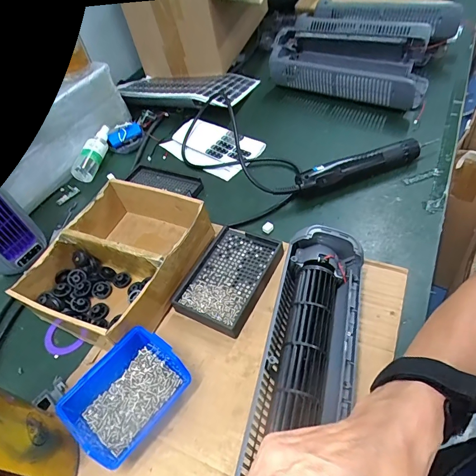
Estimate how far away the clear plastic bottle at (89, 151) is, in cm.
68.7
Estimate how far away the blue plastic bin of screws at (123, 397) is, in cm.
35.9
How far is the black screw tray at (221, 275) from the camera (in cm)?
45.3
